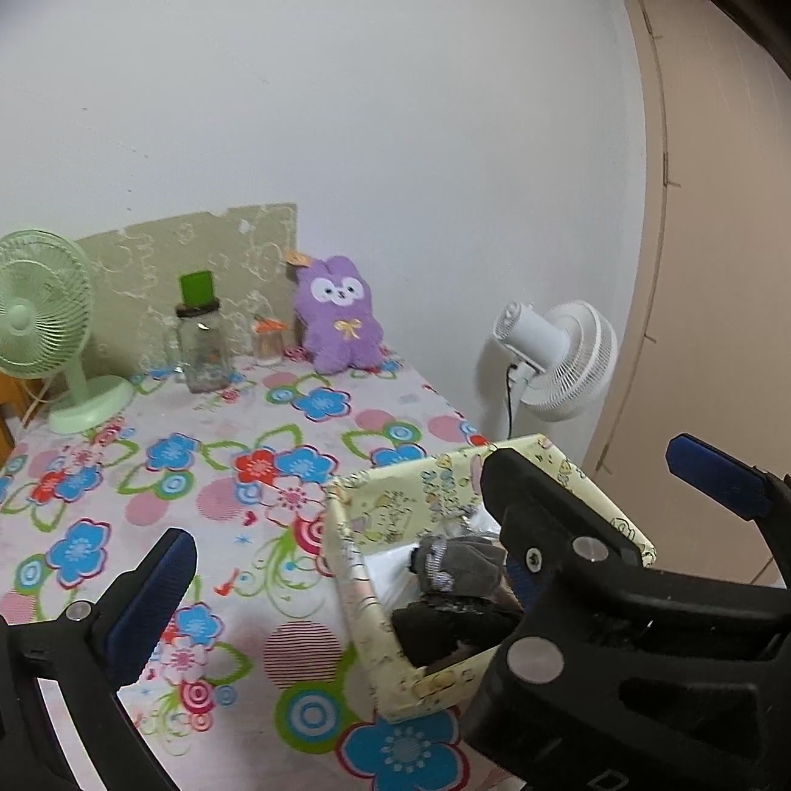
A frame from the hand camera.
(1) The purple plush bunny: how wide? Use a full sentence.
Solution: The real width of the purple plush bunny is roughly 11.6 centimetres.
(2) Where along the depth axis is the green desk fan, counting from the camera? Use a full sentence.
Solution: The distance from the camera to the green desk fan is 33.8 centimetres.
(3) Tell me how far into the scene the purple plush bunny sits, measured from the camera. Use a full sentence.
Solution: The photo places the purple plush bunny at a depth of 59.4 centimetres.
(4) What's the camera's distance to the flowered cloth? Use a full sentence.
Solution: Measured from the camera, the flowered cloth is 20.8 centimetres away.
